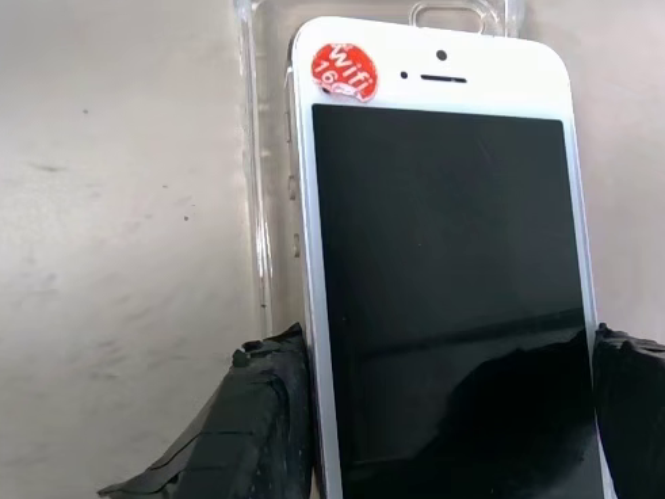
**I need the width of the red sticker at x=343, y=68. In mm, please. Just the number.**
11

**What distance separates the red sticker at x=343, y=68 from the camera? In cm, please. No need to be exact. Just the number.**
9

